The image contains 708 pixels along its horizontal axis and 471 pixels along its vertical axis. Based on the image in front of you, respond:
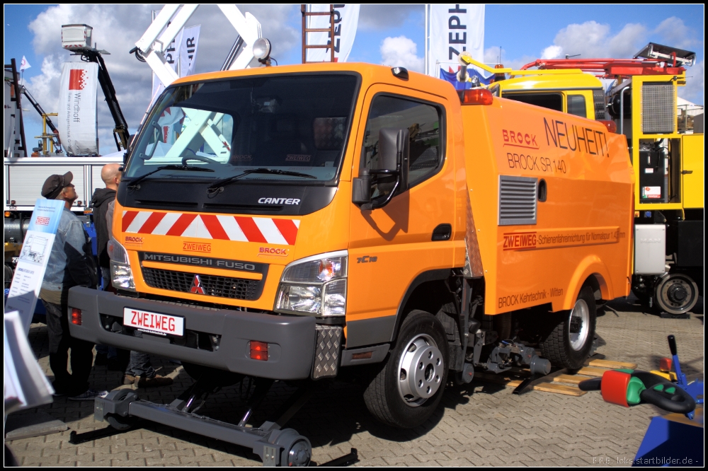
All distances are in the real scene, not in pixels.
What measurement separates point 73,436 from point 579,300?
16.6 feet

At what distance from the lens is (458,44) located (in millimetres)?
15961

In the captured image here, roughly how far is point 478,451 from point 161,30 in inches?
330

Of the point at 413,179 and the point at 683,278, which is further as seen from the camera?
the point at 683,278

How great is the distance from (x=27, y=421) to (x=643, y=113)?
8.93m

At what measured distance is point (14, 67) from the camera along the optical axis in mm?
15422

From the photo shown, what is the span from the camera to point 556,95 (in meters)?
9.23

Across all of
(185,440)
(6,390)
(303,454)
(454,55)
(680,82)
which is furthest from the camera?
(454,55)

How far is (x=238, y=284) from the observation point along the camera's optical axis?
13.4 feet

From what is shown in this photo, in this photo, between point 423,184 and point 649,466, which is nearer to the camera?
point 649,466

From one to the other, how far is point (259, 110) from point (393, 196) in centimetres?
119

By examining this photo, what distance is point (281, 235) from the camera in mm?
3920

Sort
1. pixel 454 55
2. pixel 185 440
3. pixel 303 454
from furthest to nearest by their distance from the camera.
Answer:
1. pixel 454 55
2. pixel 185 440
3. pixel 303 454

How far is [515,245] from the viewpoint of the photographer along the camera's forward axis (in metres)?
5.39

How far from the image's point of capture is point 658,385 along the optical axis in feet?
8.38

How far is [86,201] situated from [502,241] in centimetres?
1395

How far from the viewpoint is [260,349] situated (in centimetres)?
371

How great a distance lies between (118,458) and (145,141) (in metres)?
2.34

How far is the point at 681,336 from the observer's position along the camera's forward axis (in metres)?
9.12

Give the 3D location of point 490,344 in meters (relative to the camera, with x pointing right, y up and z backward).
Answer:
(1.26, -1.00, -5.82)

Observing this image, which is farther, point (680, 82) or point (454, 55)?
point (454, 55)

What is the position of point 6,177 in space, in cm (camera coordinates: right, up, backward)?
(-942, 158, -1711)

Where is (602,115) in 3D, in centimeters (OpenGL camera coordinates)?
(364, 176, -924)
